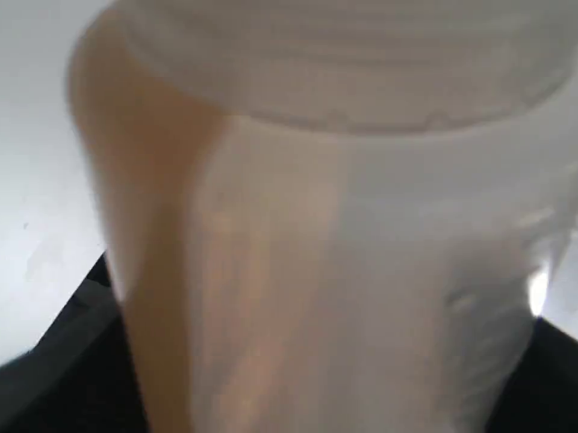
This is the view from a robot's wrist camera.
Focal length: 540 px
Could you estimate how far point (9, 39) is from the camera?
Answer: 26.7 centimeters
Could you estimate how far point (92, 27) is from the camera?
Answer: 30.6 centimeters
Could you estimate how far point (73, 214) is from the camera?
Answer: 35.7 centimeters
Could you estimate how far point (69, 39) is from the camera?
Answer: 30.0 centimeters
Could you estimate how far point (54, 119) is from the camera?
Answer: 31.4 centimeters
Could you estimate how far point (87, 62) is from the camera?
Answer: 30.3 centimeters
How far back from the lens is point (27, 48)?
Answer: 27.9 centimeters
